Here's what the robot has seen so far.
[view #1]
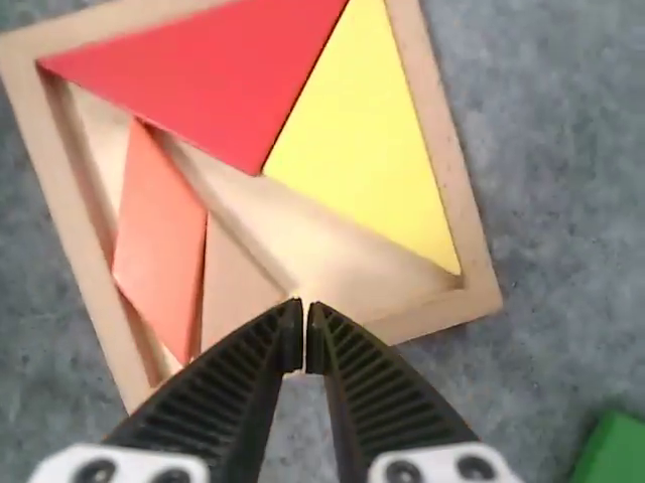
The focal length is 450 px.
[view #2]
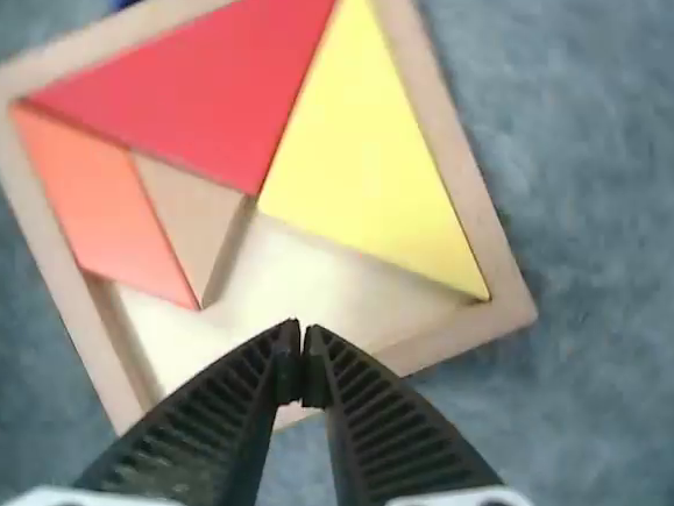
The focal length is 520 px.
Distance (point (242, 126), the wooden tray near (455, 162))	6 cm
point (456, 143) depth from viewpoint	14 cm
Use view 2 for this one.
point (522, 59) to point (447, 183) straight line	4 cm
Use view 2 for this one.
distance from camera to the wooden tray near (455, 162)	14 cm
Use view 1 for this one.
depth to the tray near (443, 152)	14 cm
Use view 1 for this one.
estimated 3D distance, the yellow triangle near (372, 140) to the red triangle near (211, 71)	5 cm
